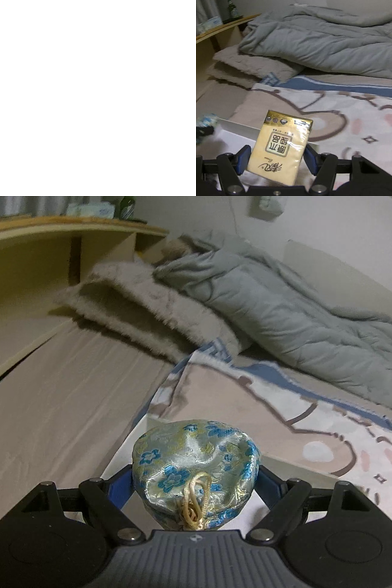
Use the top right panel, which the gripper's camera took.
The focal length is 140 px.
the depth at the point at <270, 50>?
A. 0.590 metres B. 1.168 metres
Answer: A.
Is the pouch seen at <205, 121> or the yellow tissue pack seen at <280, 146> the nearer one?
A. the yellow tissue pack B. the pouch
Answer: A.
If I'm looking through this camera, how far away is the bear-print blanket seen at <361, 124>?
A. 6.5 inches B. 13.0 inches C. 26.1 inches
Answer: B.
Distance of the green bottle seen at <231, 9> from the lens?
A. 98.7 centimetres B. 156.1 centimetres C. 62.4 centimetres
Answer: A.
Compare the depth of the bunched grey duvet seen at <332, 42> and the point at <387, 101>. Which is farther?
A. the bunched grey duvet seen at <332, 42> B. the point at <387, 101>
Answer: A.
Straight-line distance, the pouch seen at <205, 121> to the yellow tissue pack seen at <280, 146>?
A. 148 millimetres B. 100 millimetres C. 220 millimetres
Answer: C.
